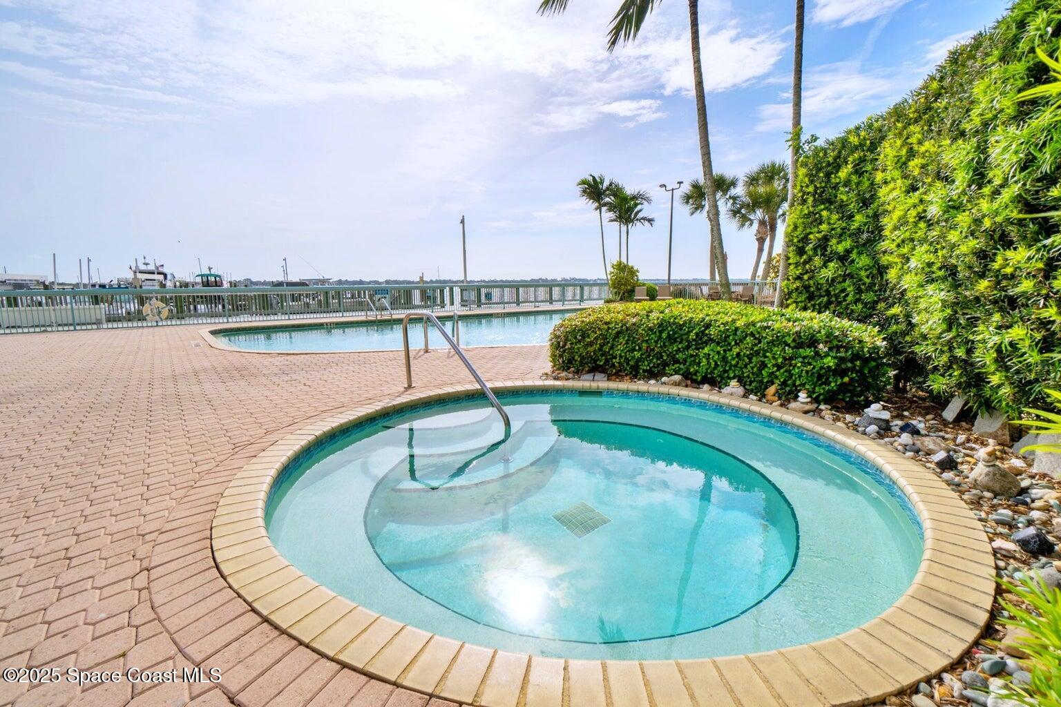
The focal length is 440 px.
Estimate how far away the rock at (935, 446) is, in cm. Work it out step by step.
Endpoints: (917, 446), (949, 446)
Real span ≈ 21.0 cm
Span in the image = 949 − 917 = 32 px
Depth = focal length × real span / span in the image = 440 × 21.0 / 32 = 288.8 cm
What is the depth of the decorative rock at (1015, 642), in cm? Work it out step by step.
Endpoints: (1014, 625), (1014, 657)
Real span ≈ 9.7 cm
Span in the image = 657 − 625 = 32 px
Depth = focal length × real span / span in the image = 440 × 9.7 / 32 = 133.4 cm
